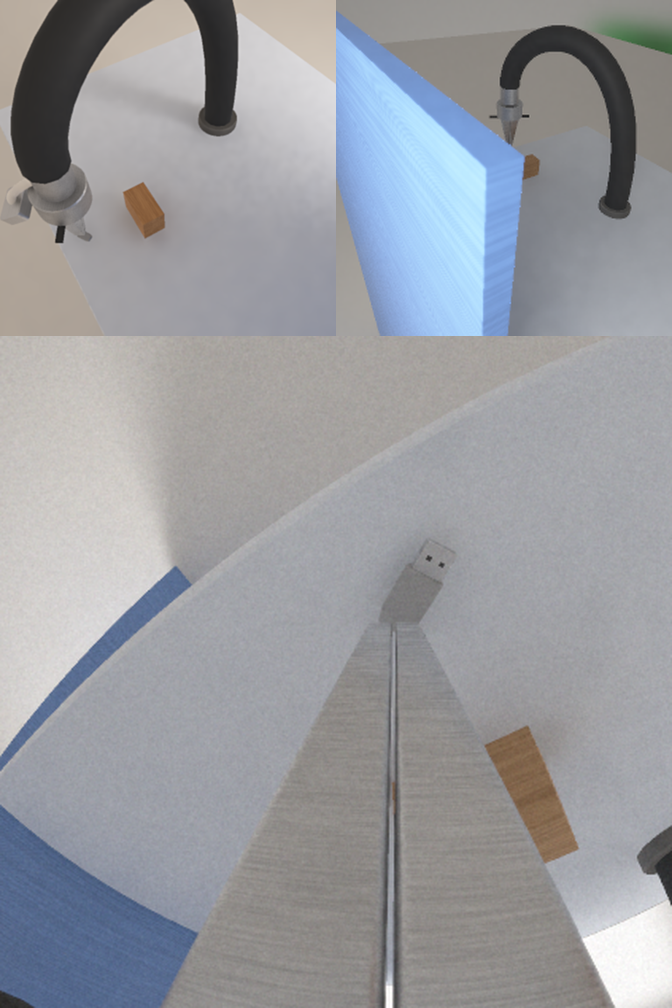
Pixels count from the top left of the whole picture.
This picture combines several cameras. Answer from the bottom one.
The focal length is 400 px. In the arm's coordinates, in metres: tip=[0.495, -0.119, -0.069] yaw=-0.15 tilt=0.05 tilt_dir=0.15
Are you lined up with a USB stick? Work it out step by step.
USB stick: pixel (418, 584)
Where the gripper would land: (390, 602)
Offset right in the image: about 0.010 m
Offset up in the image: about 0.008 m
Image right, in the arm's axes = (cos(yaw), sin(yaw)) = (cos(-0.15), sin(-0.15)) = (0.989, -0.149)
Image up, in the arm's axes = (-sin(yaw), cos(yaw)) = (0.149, 0.989)
Move = offset right * image right + offset up * image up = 0.010 * (0.989, -0.149) + 0.008 * (0.149, 0.989) = (0.011, 0.006) m
New position = tip + move = (0.495, -0.119) + (0.011, 0.006) = (0.506, -0.113) m
Length of the move = sqrt(0.011^2 + 0.006^2) = 0.013 m
Lined up (within 0.02 m)? 0.013 < 0.02, so yes
